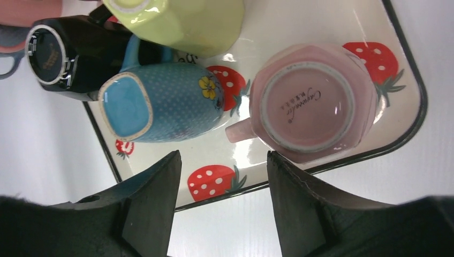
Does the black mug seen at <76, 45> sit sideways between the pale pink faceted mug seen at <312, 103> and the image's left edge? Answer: yes
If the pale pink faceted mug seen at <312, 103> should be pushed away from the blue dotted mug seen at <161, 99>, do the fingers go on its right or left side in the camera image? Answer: left
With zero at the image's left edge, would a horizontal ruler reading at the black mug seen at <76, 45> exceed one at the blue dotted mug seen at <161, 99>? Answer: no
